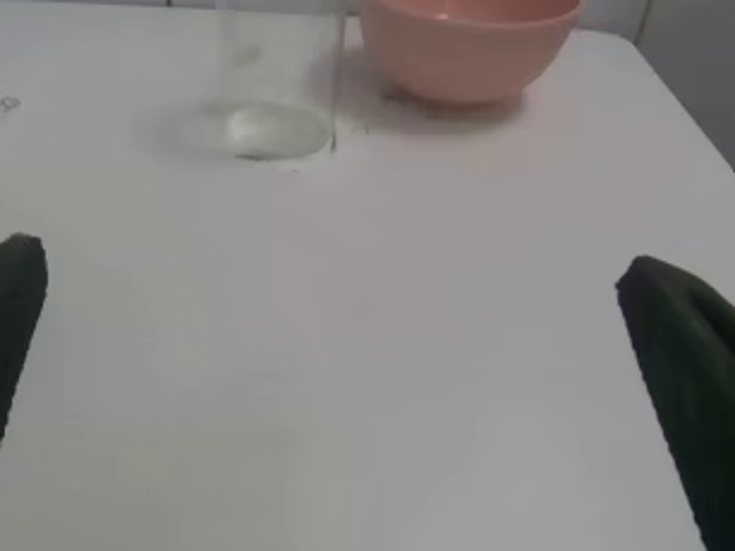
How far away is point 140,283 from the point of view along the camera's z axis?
367 millimetres

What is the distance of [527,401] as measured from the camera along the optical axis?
1.113 ft

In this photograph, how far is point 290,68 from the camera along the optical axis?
1.446ft

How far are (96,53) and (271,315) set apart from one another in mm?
318

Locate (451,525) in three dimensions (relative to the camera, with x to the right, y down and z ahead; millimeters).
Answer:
(29, 91, 284)

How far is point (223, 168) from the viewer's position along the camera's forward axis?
0.459 m

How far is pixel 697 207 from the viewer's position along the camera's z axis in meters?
0.483

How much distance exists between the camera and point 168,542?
261 millimetres

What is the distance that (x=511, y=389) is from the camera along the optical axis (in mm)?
343

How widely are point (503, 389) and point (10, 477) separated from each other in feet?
0.670

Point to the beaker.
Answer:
(278,49)

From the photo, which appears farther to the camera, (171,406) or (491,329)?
(491,329)

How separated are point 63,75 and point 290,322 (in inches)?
11.74

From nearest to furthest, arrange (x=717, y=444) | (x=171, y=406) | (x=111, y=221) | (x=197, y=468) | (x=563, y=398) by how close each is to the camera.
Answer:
(x=717, y=444)
(x=197, y=468)
(x=171, y=406)
(x=563, y=398)
(x=111, y=221)

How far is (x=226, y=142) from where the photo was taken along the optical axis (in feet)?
1.584

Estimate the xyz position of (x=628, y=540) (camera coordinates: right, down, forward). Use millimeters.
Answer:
(93, 96, 290)

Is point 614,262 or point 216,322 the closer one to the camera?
point 216,322

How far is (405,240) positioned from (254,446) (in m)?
0.162
